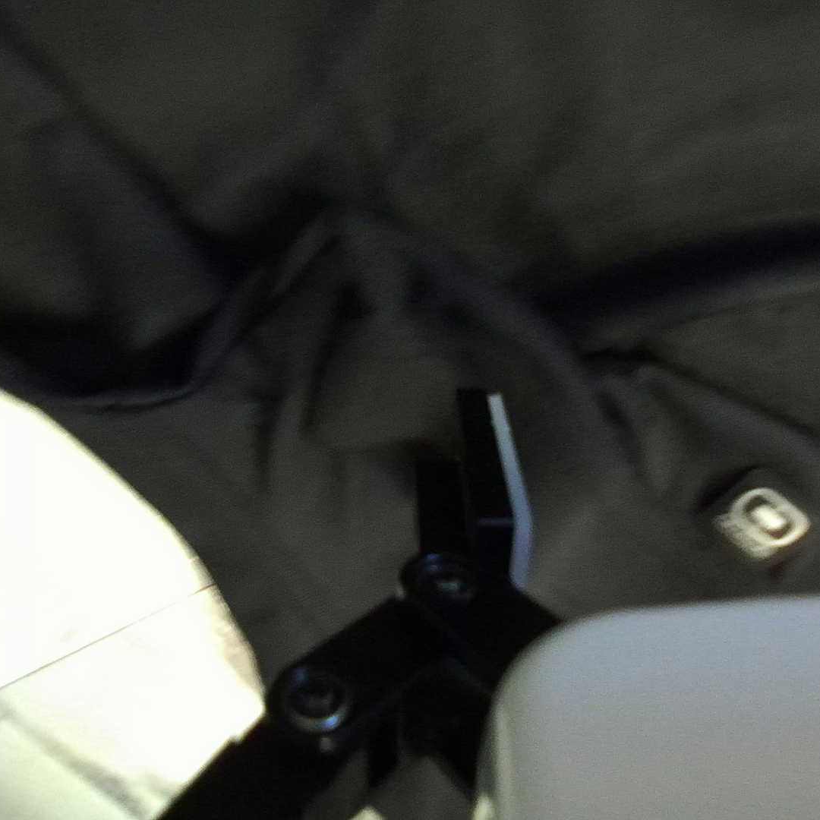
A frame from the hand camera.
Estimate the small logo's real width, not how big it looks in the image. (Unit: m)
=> 0.018 meters
